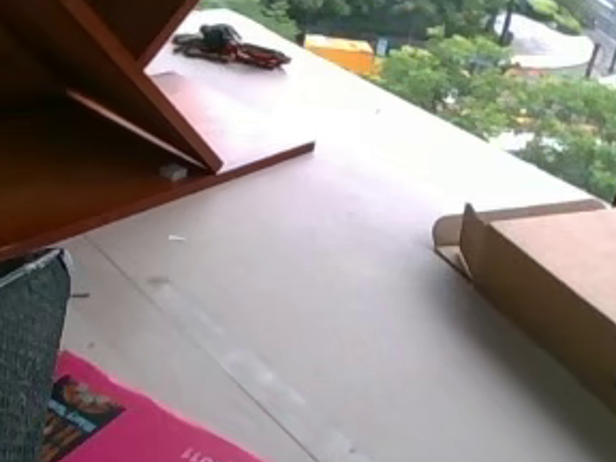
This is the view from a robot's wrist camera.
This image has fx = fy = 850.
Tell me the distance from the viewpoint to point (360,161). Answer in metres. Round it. About 0.63 metres.
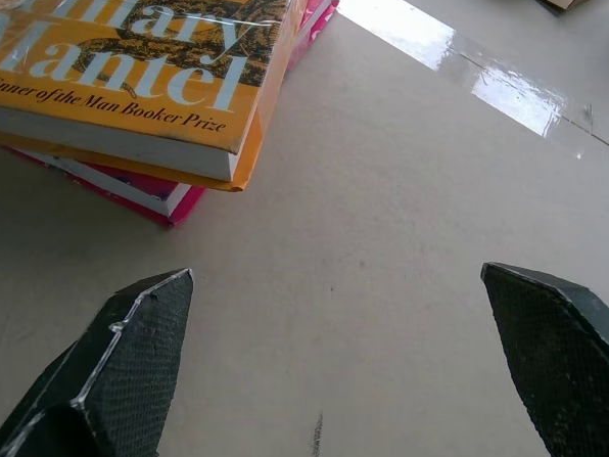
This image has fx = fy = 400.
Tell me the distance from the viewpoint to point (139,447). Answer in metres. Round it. About 0.07 metres.
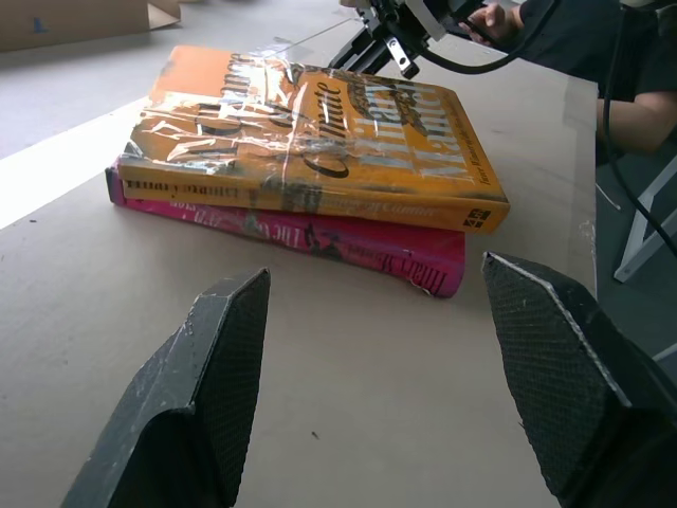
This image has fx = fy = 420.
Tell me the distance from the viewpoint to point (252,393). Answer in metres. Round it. About 0.08 metres.
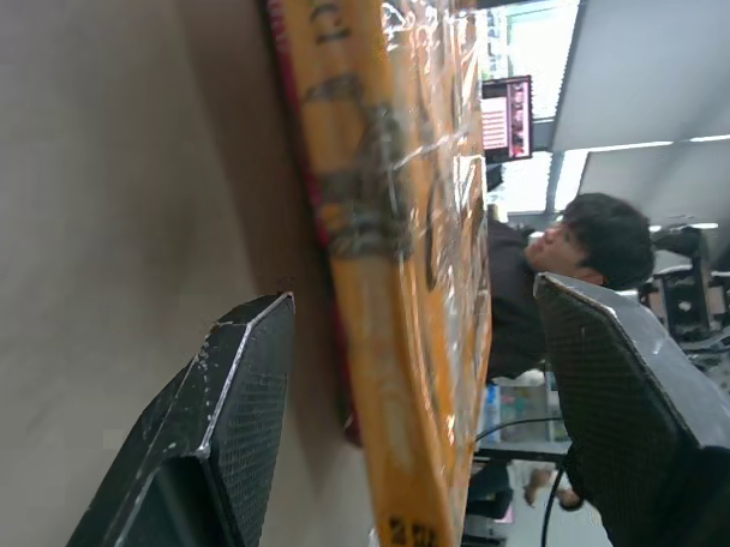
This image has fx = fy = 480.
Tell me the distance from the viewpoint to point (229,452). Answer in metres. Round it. About 0.06 metres.
